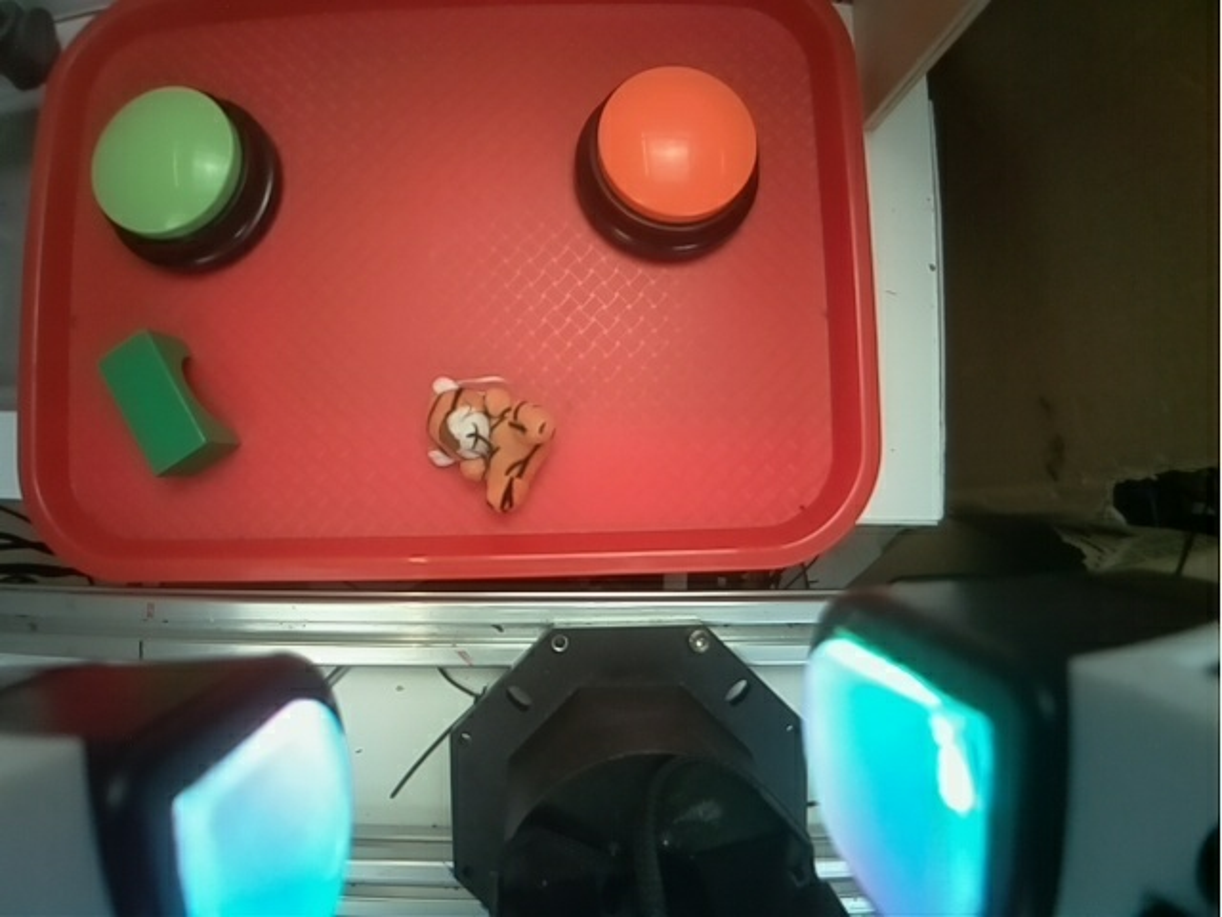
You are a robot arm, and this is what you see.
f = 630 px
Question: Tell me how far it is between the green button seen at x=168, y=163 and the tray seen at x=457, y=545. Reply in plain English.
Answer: Somewhere around 21.1 centimetres.

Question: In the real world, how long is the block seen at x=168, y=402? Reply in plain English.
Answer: Estimated 6.4 centimetres.

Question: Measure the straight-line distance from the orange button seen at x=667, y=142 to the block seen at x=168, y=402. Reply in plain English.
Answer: Looks like 24.2 centimetres.

